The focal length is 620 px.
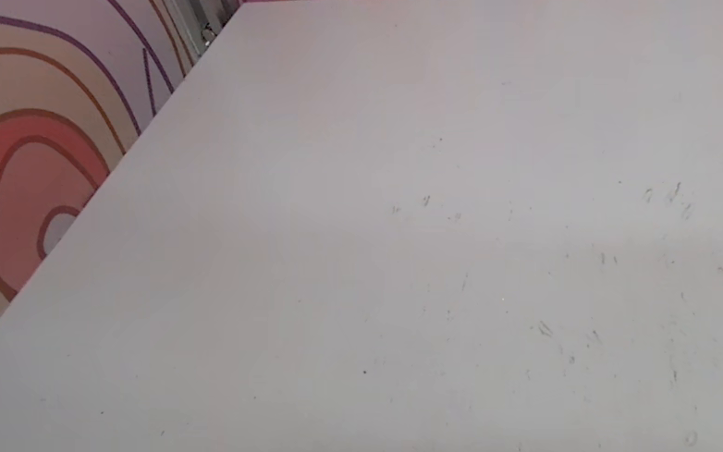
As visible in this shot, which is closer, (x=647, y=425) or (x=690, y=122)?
(x=647, y=425)

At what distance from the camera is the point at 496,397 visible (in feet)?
0.652

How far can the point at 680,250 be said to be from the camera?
218mm

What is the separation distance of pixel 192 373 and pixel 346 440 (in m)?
0.069

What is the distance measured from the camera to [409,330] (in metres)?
0.228

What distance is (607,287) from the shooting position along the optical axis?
0.216 meters

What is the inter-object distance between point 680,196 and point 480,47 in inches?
6.08

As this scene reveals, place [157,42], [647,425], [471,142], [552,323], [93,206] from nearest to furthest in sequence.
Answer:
1. [647,425]
2. [552,323]
3. [471,142]
4. [93,206]
5. [157,42]

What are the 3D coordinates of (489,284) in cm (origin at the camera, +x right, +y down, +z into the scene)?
(5.0, 2.1, 23.3)

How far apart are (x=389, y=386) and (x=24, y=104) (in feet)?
0.911

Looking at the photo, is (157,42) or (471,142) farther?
(157,42)

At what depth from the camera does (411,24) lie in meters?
0.387

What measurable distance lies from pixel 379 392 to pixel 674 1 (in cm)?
27.5

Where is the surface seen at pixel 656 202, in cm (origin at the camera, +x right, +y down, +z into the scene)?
(12.2, -0.9, 23.8)

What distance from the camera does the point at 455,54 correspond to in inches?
13.93

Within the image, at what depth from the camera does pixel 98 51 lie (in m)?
0.431

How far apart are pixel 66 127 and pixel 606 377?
345 mm

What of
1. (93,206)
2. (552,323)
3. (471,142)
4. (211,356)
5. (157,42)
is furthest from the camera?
(157,42)

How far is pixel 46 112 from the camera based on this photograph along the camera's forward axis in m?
0.398

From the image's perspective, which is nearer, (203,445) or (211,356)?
(203,445)

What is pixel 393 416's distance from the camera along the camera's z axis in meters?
0.205

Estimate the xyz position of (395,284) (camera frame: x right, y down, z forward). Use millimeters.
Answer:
(15, 22, 246)

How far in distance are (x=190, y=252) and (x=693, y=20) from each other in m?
0.282
